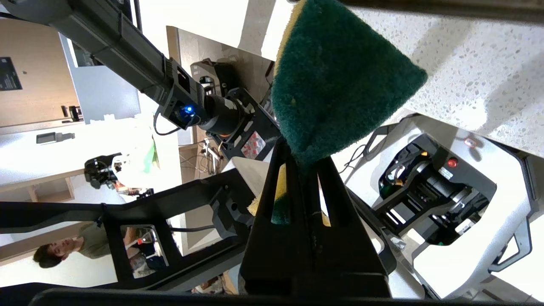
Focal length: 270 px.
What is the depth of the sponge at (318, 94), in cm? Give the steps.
Physical size ~ 5.0 cm
Endpoints: (284, 138), (372, 28)
Size in pixels = sqrt((372 - 284)**2 + (138 - 28)**2) = 141 px
Depth = focal length * physical size / size in pixels = 270 * 5.0 / 141 = 9.6 cm
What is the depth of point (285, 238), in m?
0.08
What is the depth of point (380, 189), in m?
1.11
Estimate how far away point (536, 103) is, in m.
0.23
